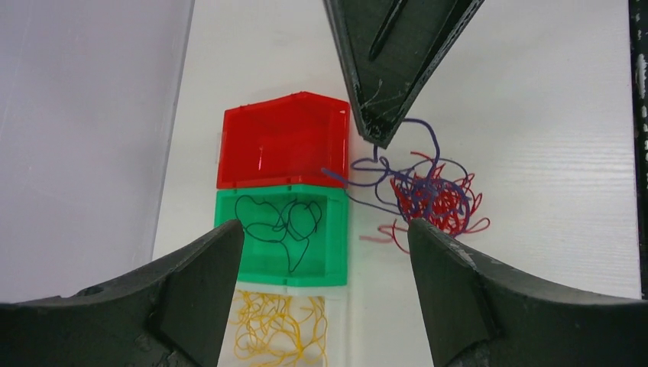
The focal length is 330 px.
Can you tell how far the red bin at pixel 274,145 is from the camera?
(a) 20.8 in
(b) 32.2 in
a
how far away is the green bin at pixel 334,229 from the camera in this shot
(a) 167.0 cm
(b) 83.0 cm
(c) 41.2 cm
c
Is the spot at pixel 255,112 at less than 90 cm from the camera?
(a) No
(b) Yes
b
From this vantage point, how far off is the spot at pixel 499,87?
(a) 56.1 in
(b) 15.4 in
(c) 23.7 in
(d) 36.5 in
b
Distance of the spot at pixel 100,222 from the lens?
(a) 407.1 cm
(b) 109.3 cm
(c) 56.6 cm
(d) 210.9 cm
c
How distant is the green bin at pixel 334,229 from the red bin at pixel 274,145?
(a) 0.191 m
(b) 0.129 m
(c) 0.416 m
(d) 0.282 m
a
